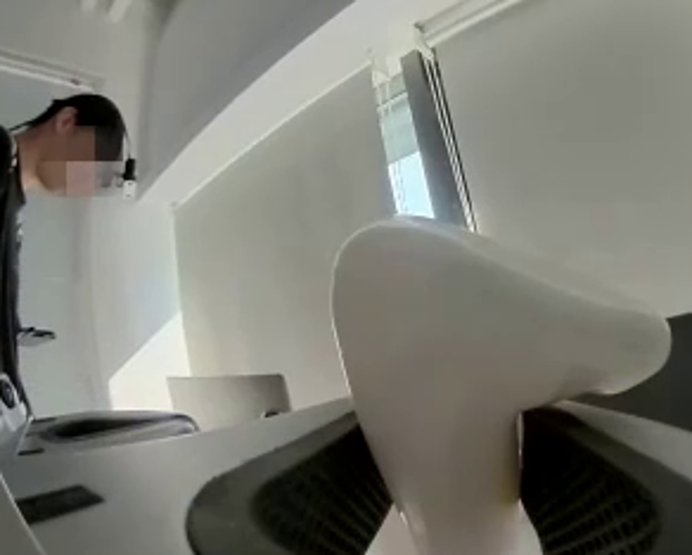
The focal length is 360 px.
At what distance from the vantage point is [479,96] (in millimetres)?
674

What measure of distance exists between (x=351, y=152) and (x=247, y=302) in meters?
0.626

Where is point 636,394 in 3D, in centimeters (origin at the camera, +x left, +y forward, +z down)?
(-31.2, 31.4, 15.0)

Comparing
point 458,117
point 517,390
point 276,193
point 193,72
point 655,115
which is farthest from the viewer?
point 193,72

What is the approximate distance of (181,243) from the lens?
1628mm

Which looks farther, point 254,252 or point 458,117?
point 254,252

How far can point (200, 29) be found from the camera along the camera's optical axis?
128.4 centimetres

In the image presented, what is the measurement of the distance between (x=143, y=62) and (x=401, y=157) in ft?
5.673

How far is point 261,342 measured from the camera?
3.925 ft

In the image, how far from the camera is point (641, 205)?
469 millimetres

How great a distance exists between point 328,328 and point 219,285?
0.592 meters

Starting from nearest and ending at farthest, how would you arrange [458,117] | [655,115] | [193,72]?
[655,115], [458,117], [193,72]

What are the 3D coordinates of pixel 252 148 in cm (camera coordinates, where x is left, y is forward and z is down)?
(33.6, 121.3, -42.9)

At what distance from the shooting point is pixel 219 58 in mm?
1118

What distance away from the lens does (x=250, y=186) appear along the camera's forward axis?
1.220 metres

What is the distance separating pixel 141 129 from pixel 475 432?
2.055 m

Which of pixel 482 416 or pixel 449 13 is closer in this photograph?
pixel 482 416

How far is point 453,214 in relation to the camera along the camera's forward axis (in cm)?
78.2

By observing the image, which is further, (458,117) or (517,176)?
(458,117)

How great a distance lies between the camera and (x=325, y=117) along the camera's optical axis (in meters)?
0.956

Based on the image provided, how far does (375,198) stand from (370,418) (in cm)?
78.7

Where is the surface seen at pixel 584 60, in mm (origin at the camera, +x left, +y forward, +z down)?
(-446, 504, -423)

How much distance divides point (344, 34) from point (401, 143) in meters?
0.311
